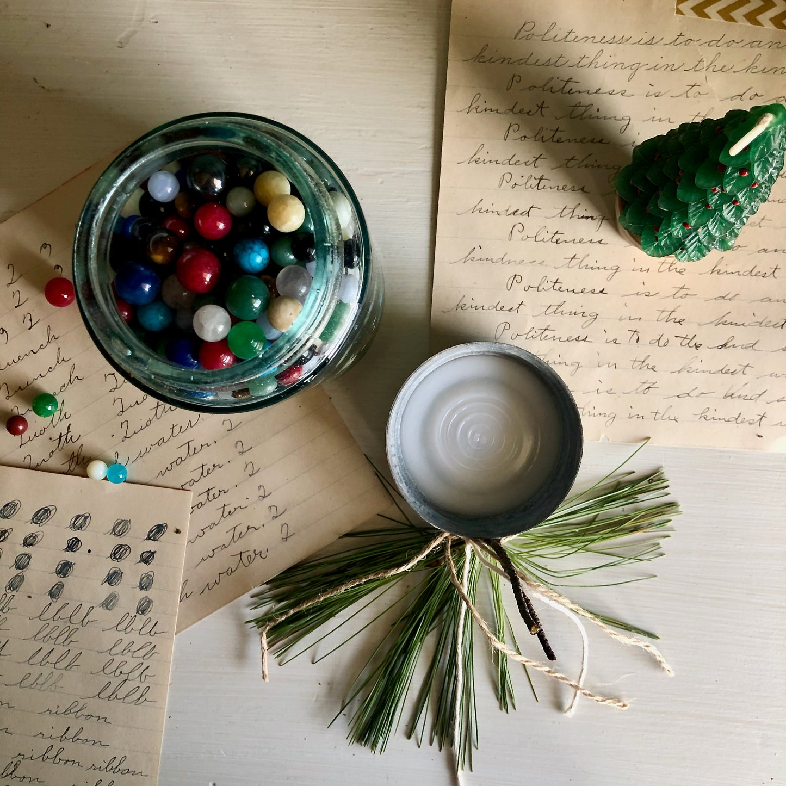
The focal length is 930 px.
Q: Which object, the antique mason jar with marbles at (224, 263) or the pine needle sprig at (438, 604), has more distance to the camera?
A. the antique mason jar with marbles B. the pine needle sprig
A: B.
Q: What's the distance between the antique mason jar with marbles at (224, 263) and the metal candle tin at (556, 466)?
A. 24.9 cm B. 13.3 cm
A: B.
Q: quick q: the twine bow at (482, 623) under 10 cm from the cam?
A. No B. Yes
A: A.
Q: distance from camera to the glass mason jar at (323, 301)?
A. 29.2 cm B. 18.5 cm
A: A.
